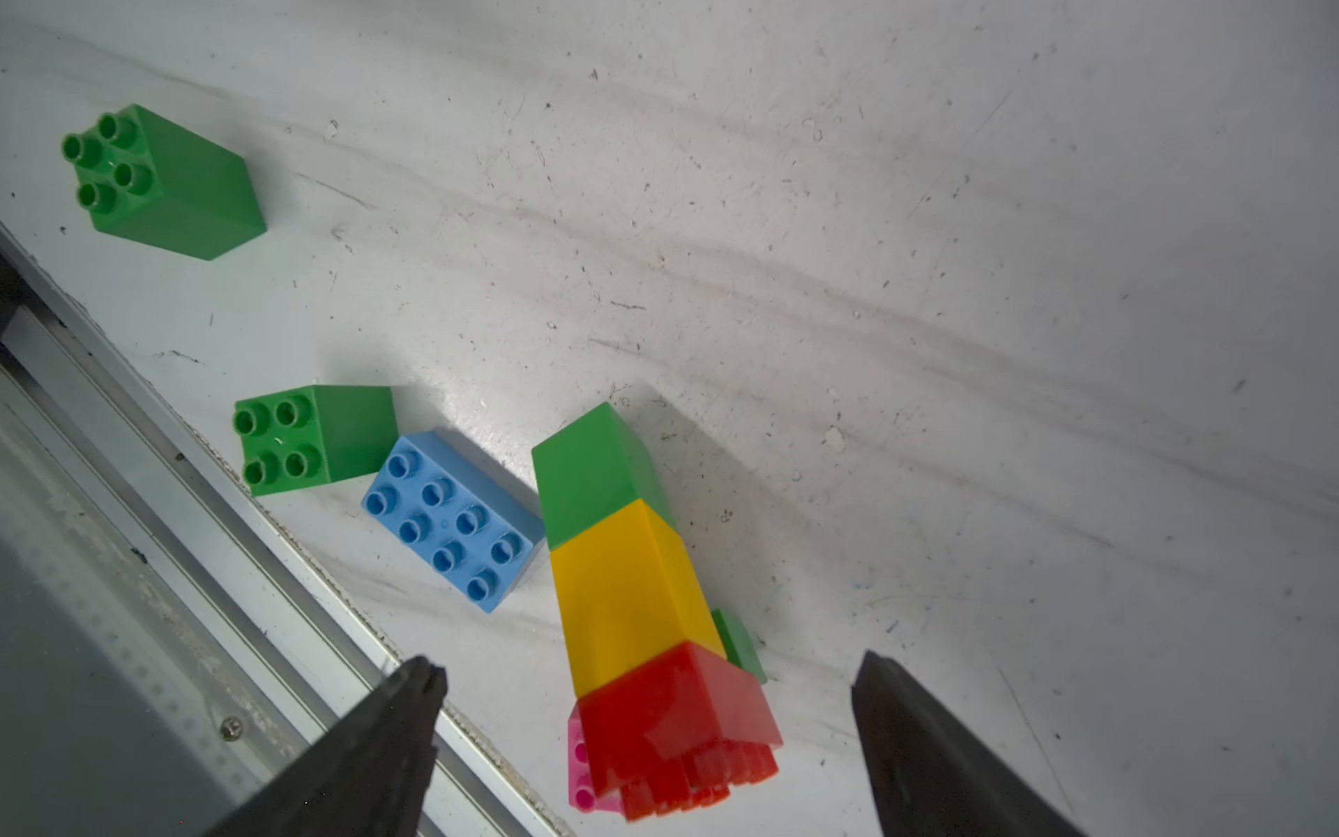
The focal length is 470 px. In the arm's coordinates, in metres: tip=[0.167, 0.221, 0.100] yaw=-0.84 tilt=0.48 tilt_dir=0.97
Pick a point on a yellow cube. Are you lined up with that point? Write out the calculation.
Yellow cube: pixel (630, 591)
Where the gripper would land: (661, 653)
Offset right in the picture ~ -0.010 m
Offset up in the picture ~ 0.009 m
Picture right, in the arm's axes = (cos(yaw), sin(yaw)) = (cos(-0.84), sin(-0.84)) = (0.667, -0.745)
Picture up, in the arm's axes = (-sin(yaw), cos(yaw)) = (0.745, 0.667)
Move = offset right * picture right + offset up * picture up = -0.010 * (0.667, -0.745) + 0.009 * (0.745, 0.667) = (0.000, 0.013) m
Goal = tip + move = (0.167, 0.221) + (0.000, 0.013) = (0.167, 0.234) m
Distance to move = sqrt(0.000**2 + 0.013**2) = 0.013 m
Lined up (within 0.02 m)? 0.013 < 0.02, so yes
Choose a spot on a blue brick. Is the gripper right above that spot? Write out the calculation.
Blue brick: pixel (448, 513)
Where the gripper would land: (661, 653)
Offset right in the picture ~ -0.086 m
Offset up in the picture ~ 0.018 m
Picture right, in the arm's axes = (cos(yaw), sin(yaw)) = (cos(-0.84), sin(-0.84)) = (0.667, -0.745)
Picture up, in the arm's axes = (-sin(yaw), cos(yaw)) = (0.745, 0.667)
Move = offset right * picture right + offset up * picture up = -0.086 * (0.667, -0.745) + 0.018 * (0.745, 0.667) = (-0.044, 0.076) m
Goal = tip + move = (0.167, 0.221) + (-0.044, 0.076) = (0.123, 0.297) m
Distance to move = sqrt((-0.044)**2 + 0.076**2) = 0.088 m
Lined up (within 0.02 m)? 0.088 >= 0.02, so no
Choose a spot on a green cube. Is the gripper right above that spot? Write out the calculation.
Green cube: pixel (164, 193)
Where the gripper would land: (661, 653)
Offset right in the picture ~ -0.179 m
Offset up in the picture ~ 0.123 m
Picture right, in the arm's axes = (cos(yaw), sin(yaw)) = (cos(-0.84), sin(-0.84)) = (0.667, -0.745)
Picture up, in the arm's axes = (-sin(yaw), cos(yaw)) = (0.745, 0.667)
Move = offset right * picture right + offset up * picture up = -0.179 * (0.667, -0.745) + 0.123 * (0.745, 0.667) = (-0.028, 0.215) m
Goal = tip + move = (0.167, 0.221) + (-0.028, 0.215) = (0.139, 0.436) m
Distance to move = sqrt((-0.028)**2 + 0.215**2) = 0.217 m
Lined up (within 0.02 m)? 0.217 >= 0.02, so no
